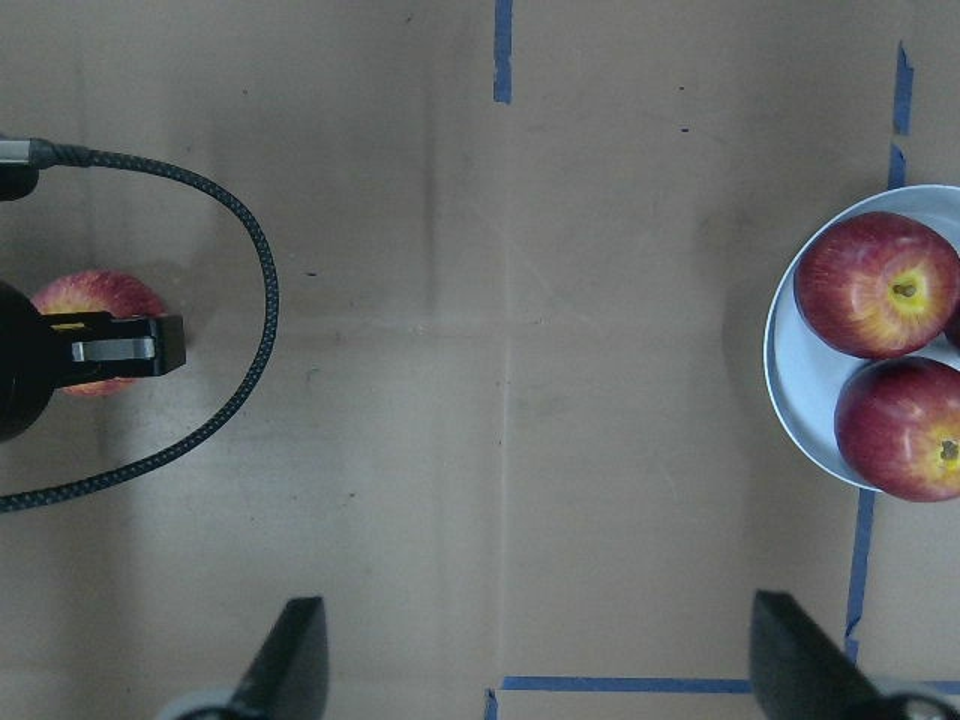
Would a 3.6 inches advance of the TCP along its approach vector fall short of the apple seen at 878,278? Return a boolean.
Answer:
True
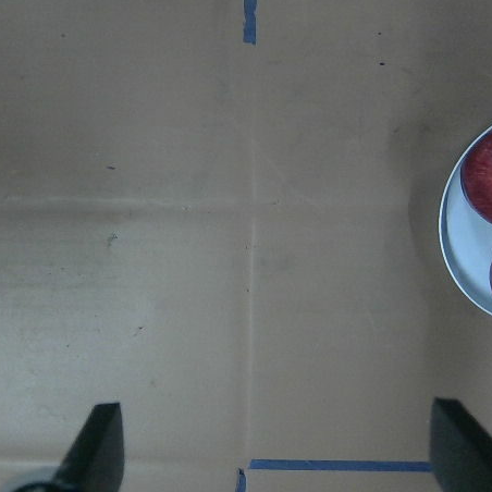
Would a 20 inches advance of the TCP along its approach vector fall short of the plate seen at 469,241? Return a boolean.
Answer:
False
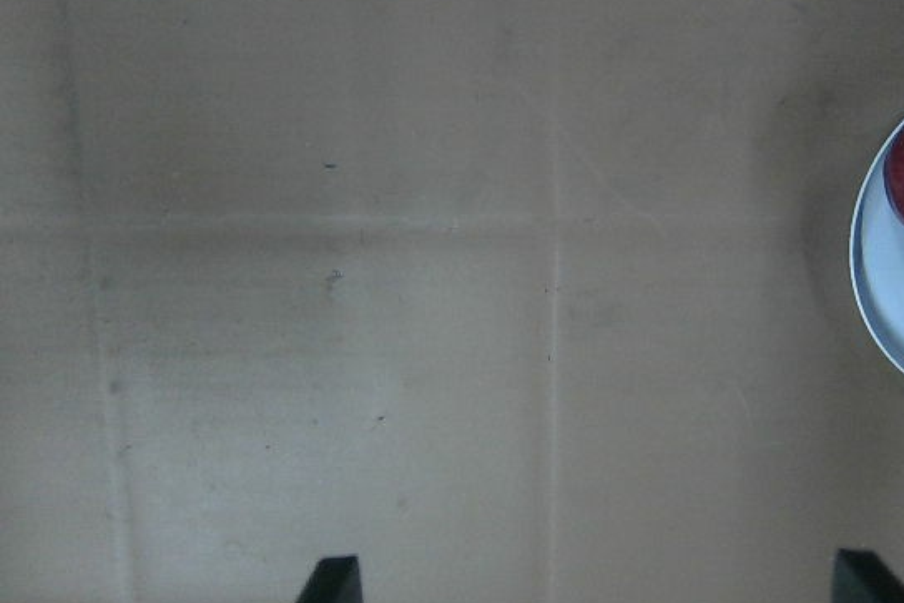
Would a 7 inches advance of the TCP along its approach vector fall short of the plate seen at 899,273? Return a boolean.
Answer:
True
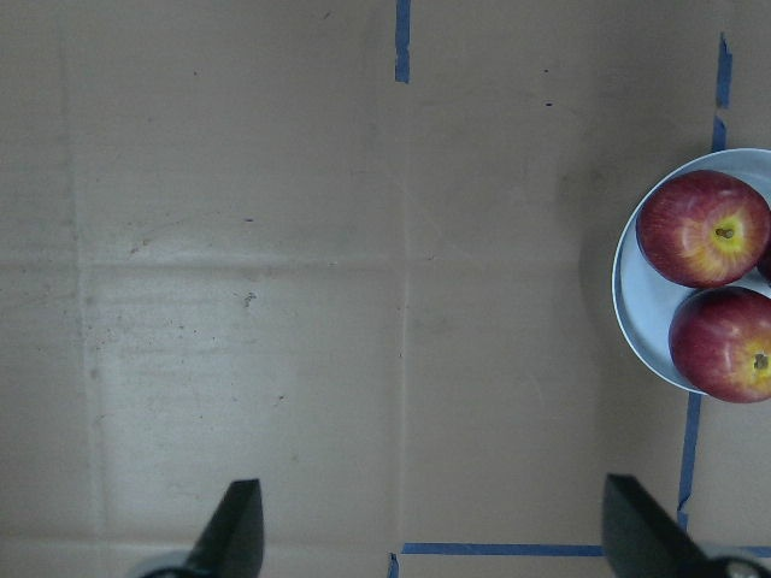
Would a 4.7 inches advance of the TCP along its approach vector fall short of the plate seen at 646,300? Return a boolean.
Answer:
True
